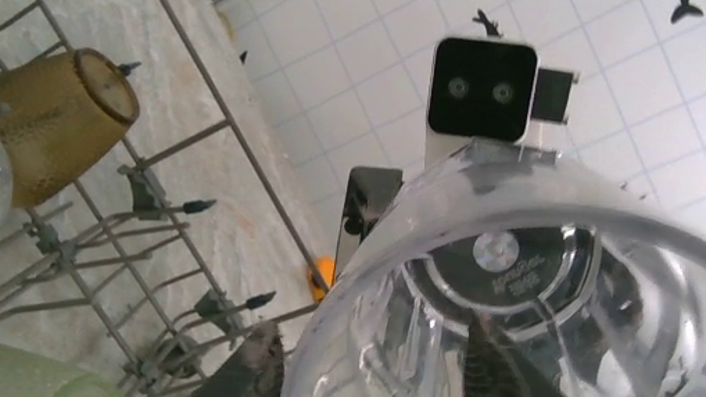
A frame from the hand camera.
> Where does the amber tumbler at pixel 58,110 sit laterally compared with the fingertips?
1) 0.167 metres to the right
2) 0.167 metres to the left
2)
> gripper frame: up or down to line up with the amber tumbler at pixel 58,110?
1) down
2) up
1)
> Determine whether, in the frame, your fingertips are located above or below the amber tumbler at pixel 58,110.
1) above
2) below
2)
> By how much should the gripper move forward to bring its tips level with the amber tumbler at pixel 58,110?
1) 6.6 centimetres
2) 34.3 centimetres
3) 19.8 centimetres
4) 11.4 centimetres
3)
